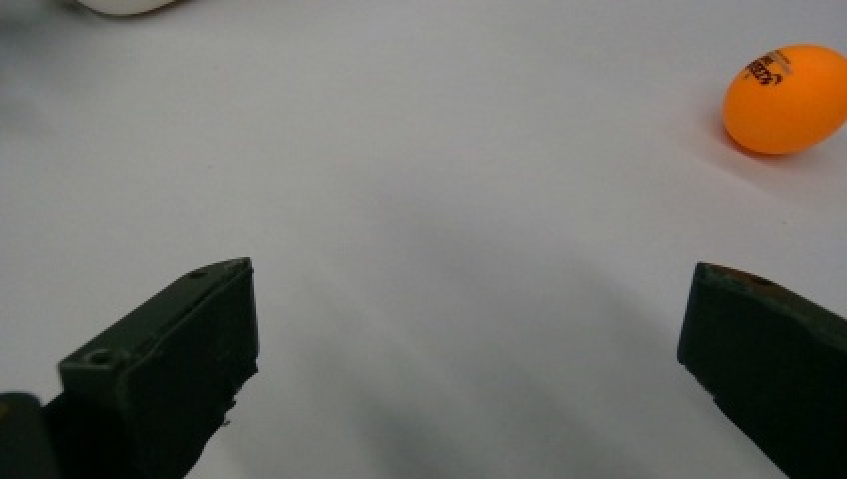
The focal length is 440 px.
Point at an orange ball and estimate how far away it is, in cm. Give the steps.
Position in the image: (790, 96)
Edges: (784, 46), (784, 154)
Apparent size = 154 - 46 = 108 px
Actual size: about 3.9 cm
Distance = focal length * actual size / apparent size = 440 * 3.9 / 108 = 15.9 cm
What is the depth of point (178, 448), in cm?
5.6
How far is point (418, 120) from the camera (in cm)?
19.6
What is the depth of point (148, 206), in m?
0.175
